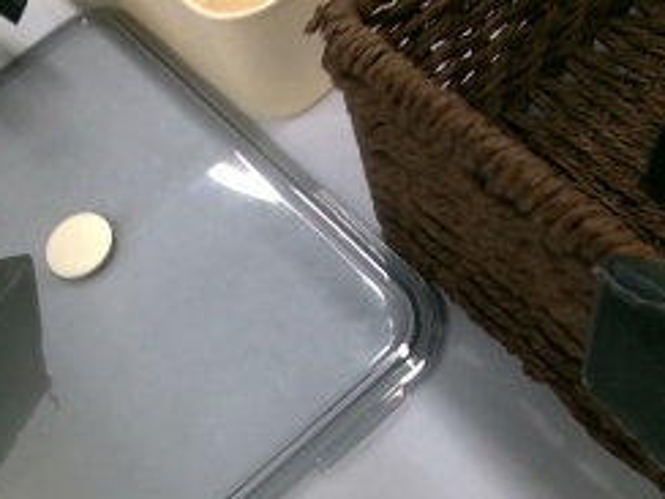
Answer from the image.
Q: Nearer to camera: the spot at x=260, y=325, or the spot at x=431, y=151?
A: the spot at x=431, y=151
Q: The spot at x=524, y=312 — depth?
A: 200 millimeters
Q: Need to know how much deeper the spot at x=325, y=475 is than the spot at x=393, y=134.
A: 40 millimeters
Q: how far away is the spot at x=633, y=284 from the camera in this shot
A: 87 millimeters
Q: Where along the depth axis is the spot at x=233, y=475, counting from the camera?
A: 222 millimeters
